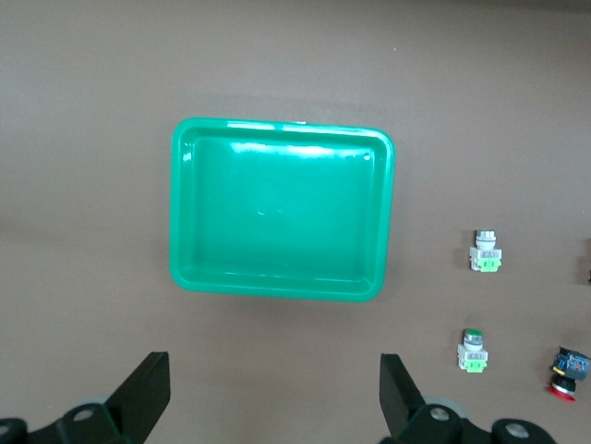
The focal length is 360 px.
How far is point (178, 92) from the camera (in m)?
0.545
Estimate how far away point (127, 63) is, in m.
0.540
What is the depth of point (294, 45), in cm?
53.3
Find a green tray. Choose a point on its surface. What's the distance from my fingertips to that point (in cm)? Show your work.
Where the fingertips would meet: pixel (275, 361), depth ≈ 16.4 cm
Green tray: pixel (280, 205), depth ≈ 56.4 cm
Forward = object depth − fingertip depth = 56.4 − 16.4 = 40.0 cm
Right of the fingertips ≈ -1.8 cm
Down from the fingertips ≈ -9.4 cm
Total distance = √(forward² + right² + down²) = √(40.0² + (-1.8)² + (-9.4)²) = 41.1 cm
